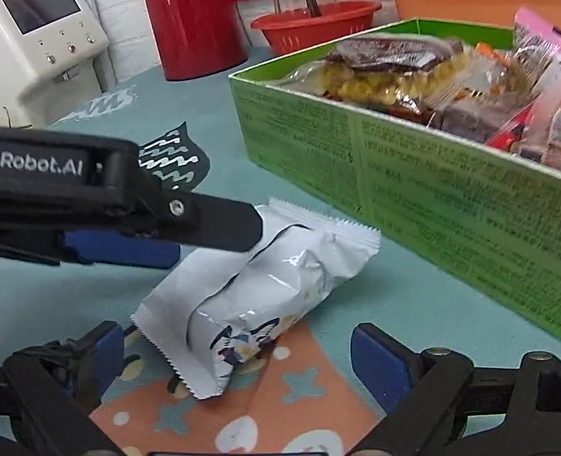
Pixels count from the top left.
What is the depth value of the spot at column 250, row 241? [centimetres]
16.5 cm.
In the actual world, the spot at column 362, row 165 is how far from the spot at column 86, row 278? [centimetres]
17.1 cm.
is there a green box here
Yes.
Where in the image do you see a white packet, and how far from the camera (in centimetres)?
column 268, row 283, 17.4 cm
